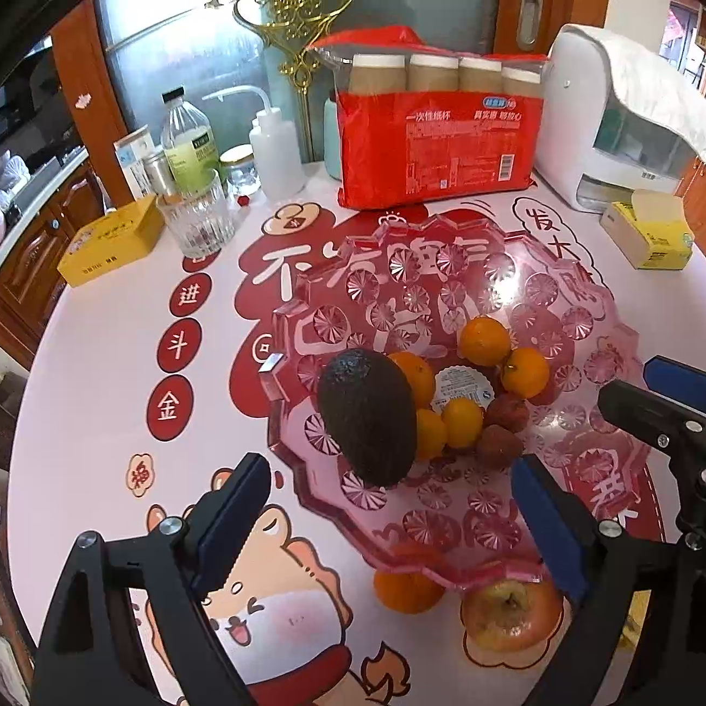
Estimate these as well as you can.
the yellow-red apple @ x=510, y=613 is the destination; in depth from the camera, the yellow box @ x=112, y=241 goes closer
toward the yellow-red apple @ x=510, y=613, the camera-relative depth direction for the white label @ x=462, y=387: closer
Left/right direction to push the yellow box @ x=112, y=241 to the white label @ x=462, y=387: right.
